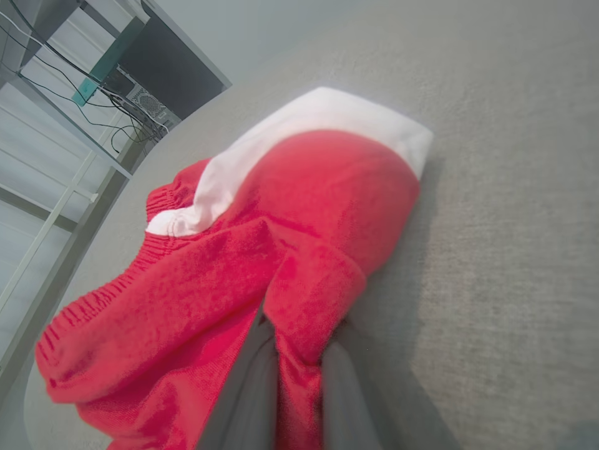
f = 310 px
Camera distance of pixel (538, 299)?
[A] 15.1 cm [B] 7.6 cm
B
Camera distance of pixel (497, 411)?
[A] 3.5 cm [B] 7.0 cm [C] 14.2 cm [D] 28.7 cm
B
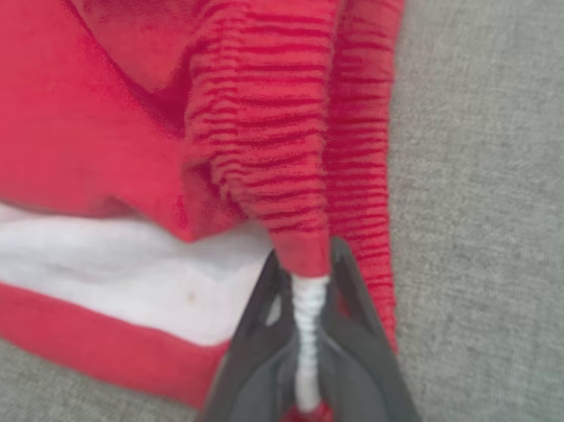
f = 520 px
Camera distance of pixel (449, 350)?
[A] 1.7 cm [B] 5.2 cm [C] 3.0 cm [D] 9.1 cm
D
Camera distance of pixel (493, 376)?
[A] 4.4 cm [B] 3.1 cm [C] 6.2 cm [D] 8.7 cm
D
